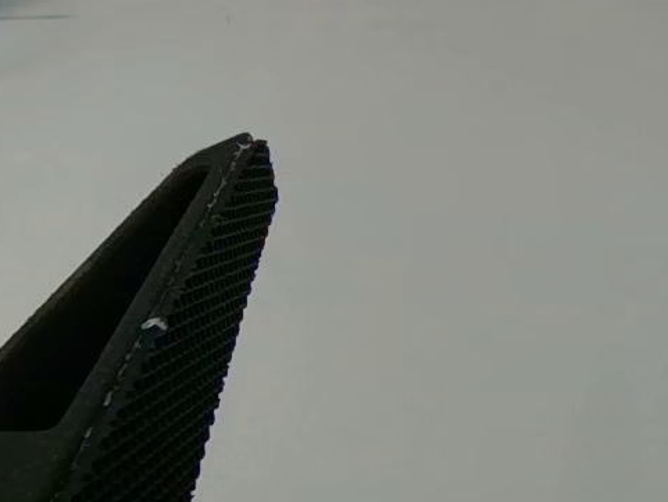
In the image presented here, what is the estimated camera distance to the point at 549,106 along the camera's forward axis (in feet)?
1.256

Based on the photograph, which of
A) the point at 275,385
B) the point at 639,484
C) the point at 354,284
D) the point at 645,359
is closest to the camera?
the point at 639,484

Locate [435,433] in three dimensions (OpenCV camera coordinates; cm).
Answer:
(3.0, 5.3, 26.7)

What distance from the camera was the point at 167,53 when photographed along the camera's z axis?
18.41 inches

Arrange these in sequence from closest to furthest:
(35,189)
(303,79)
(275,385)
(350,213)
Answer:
(275,385) < (350,213) < (35,189) < (303,79)

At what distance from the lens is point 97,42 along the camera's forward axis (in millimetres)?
485

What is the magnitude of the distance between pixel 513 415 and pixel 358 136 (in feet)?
0.530

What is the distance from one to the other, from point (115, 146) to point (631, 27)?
244 millimetres

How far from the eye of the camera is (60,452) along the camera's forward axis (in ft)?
0.270

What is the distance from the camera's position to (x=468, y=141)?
37.2 cm

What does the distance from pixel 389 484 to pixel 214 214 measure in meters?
0.165

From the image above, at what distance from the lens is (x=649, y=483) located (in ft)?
0.785

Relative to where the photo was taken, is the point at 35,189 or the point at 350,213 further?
the point at 35,189

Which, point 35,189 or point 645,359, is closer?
point 645,359

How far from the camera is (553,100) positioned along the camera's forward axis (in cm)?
38.6

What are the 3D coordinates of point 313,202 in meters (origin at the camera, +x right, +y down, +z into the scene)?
(-0.007, -0.019, 0.358)

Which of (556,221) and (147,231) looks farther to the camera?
(556,221)

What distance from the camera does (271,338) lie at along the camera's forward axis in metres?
0.308

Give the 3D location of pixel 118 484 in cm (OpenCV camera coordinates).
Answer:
(-1.8, 2.0, 8.7)

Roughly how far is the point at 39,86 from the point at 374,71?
15.6 centimetres

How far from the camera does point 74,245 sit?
1.189ft

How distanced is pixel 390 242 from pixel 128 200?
11.0 centimetres

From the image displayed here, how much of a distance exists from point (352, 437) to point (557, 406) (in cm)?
6.1
